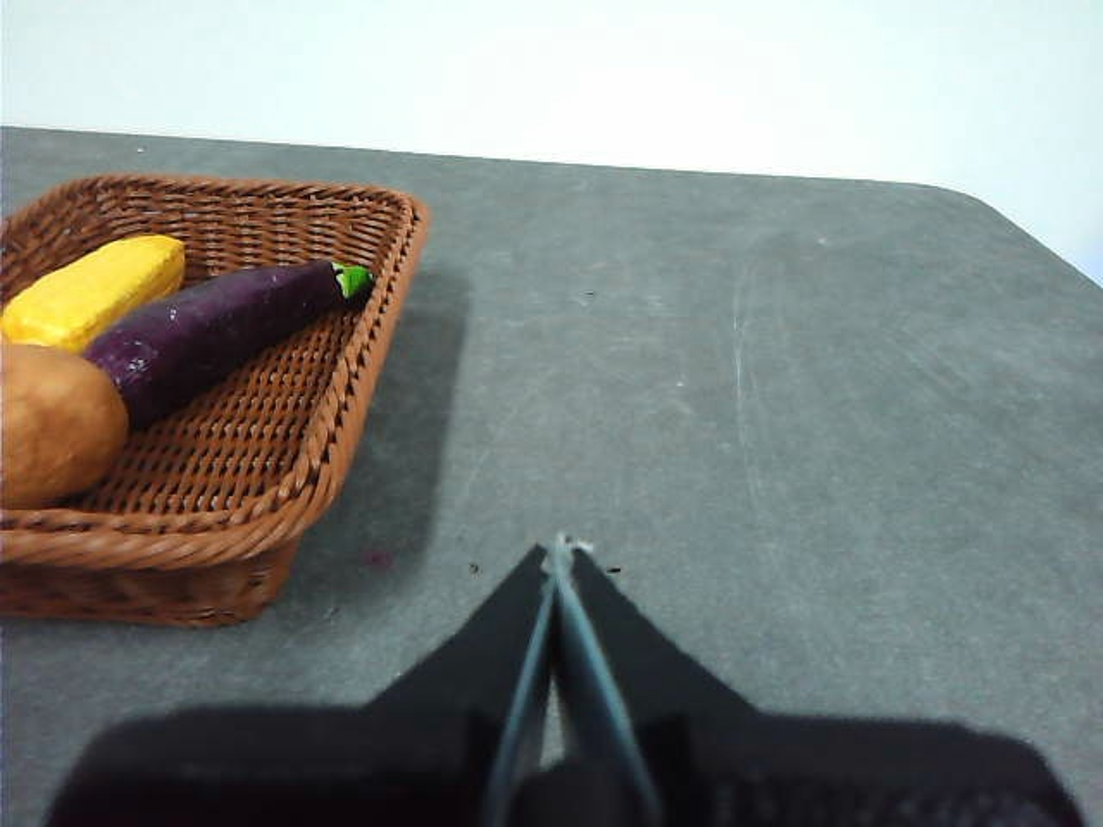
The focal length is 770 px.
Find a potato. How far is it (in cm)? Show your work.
Location: (52, 422)
Edges: (64, 350), (64, 497)
Span in pixels = 497 − 350 = 147 px
Real span ≈ 5.0 cm
Depth = focal length × real span ÷ span in pixels = 770 × 5.0 ÷ 147 = 26.2 cm
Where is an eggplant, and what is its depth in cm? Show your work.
Location: (216, 333)
Edges: (208, 279), (252, 357)
Span in pixels = √((252 − 208)² + (357 − 279)²) = 90 px
Real span ≈ 3.9 cm
Depth = focal length × real span ÷ span in pixels = 770 × 3.9 ÷ 90 = 33.4 cm
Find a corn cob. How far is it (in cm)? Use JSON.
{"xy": [92, 290], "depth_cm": 33.1}
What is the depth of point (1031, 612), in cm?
29.1
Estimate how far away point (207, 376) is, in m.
0.33
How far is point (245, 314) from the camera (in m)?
0.34
